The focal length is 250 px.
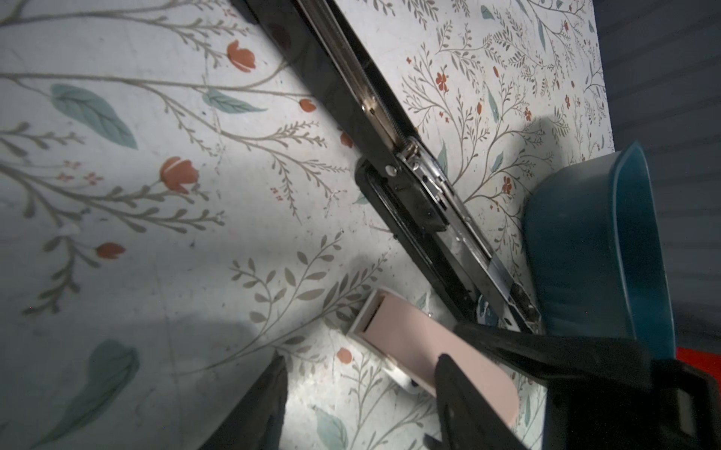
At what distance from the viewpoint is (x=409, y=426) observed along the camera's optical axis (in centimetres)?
14.7

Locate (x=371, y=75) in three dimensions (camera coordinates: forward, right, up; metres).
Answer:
(0.111, 0.005, 0.061)

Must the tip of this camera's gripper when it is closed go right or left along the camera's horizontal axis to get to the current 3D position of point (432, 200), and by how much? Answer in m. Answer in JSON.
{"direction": "right", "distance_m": 0.036}

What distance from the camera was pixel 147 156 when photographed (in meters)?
0.087

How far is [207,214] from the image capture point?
96 millimetres

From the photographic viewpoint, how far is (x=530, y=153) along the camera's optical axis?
25.9cm

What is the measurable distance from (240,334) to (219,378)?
16 millimetres

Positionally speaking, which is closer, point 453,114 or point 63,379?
point 63,379

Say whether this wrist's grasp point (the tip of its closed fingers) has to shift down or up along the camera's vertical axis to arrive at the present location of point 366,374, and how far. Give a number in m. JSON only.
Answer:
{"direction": "down", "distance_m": 0.022}

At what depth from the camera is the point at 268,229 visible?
0.355ft

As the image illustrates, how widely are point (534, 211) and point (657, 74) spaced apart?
0.484m

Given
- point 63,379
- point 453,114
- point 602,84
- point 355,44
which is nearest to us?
point 63,379

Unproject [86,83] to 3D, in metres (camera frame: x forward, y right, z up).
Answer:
(0.080, -0.087, 0.042)

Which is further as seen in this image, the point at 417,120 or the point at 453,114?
the point at 453,114

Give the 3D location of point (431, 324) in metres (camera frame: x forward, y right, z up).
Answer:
(0.109, 0.030, -0.040)

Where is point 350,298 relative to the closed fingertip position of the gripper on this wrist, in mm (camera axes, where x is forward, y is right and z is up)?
(35, -4, 16)

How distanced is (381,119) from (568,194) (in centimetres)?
19.1

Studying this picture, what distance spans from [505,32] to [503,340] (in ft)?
0.868

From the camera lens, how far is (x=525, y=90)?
261 mm

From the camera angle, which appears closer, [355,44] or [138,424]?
[138,424]

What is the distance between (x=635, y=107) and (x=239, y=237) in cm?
70.6

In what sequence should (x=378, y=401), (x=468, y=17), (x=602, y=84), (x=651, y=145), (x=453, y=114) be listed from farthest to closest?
(x=651, y=145) > (x=602, y=84) > (x=468, y=17) > (x=453, y=114) > (x=378, y=401)

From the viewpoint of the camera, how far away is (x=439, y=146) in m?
0.178

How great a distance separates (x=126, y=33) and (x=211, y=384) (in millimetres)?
119

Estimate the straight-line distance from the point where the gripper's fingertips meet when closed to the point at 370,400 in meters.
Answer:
0.053

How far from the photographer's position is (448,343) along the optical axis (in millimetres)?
108

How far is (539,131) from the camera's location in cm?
27.6
